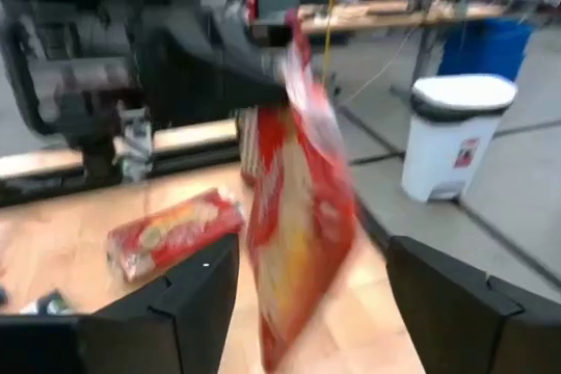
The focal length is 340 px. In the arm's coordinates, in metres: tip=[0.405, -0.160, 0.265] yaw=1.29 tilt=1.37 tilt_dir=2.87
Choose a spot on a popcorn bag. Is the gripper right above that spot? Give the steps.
Popcorn bag: pixel (301, 229)
Where the gripper would land: (308, 327)
Error right in the image ≈ -0.002 m
Error up in the image ≈ 0.023 m
Image right, in the arm's axes = (cos(yaw), sin(yaw)) = (cos(1.29), sin(1.29)) = (0.277, 0.961)
Image up, in the arm's axes = (-sin(yaw), cos(yaw)) = (-0.961, 0.277)
Move = error right × image right + error up × image up = -0.002 × (0.277, 0.961) + 0.023 × (-0.961, 0.277) = (-0.023, 0.004) m
New position = tip + move = (0.405, -0.160) + (-0.023, 0.004) = (0.382, -0.156) m
Length of the move = √((-0.023)² + 0.004²) = 0.023 m
Lined up (within 0.02 m)? 0.023 ≥ 0.02, so no
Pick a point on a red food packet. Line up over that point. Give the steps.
Red food packet: pixel (154, 242)
Where the gripper would land: (308, 327)
Error right in the image ≈ -0.179 m
Error up in the image ≈ 0.249 m
Image right, in the arm's axes = (cos(yaw), sin(yaw)) = (cos(1.29), sin(1.29)) = (0.277, 0.961)
Image up, in the arm's axes = (-sin(yaw), cos(yaw)) = (-0.961, 0.277)
Move = error right × image right + error up × image up = -0.179 × (0.277, 0.961) + 0.249 × (-0.961, 0.277) = (-0.289, -0.103) m
New position = tip + move = (0.405, -0.160) + (-0.289, -0.103) = (0.116, -0.263) m
Length of the move = √((-0.289)² + (-0.103)²) = 0.307 m
Already lined up (within 0.02 m)? 0.307 ≥ 0.02, so no
